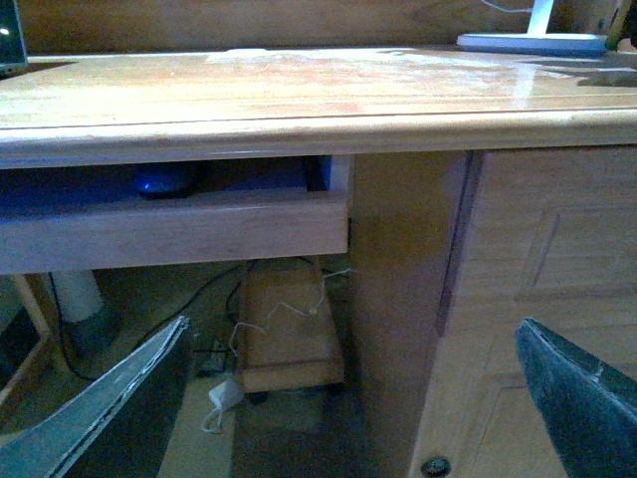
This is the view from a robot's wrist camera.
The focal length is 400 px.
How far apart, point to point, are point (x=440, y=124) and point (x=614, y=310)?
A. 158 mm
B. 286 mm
B. 286 mm

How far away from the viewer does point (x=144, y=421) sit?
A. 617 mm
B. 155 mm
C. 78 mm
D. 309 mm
C. 78 mm

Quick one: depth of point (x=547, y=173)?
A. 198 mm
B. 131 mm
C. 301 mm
C. 301 mm

